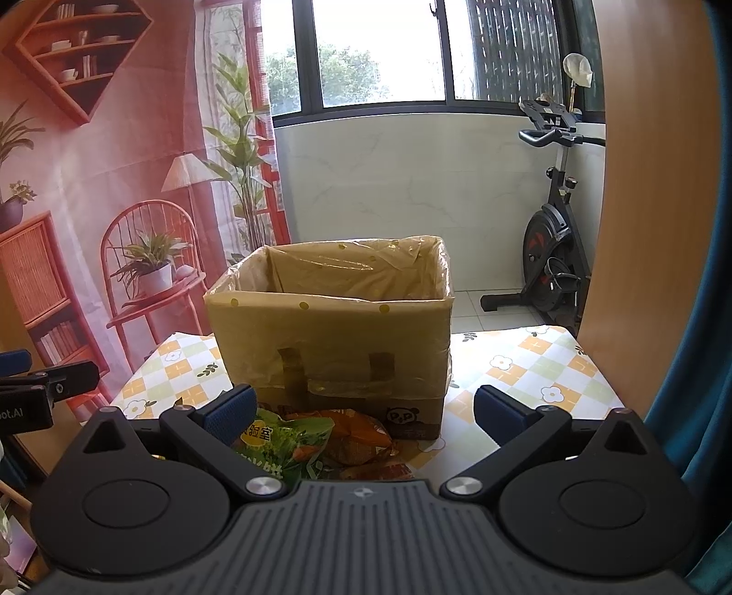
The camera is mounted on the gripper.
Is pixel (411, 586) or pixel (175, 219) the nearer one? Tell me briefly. Pixel (411, 586) is in front.
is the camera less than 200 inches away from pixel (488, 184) Yes.
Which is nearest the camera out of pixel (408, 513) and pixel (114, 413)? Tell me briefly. The closer one is pixel (408, 513).
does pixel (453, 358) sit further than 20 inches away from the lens Yes.
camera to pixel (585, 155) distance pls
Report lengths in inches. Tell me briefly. About 52.3 inches.
